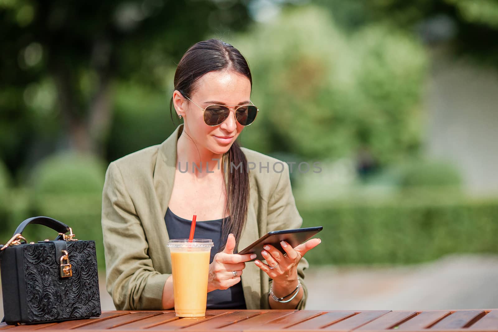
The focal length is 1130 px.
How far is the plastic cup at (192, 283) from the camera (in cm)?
390.4
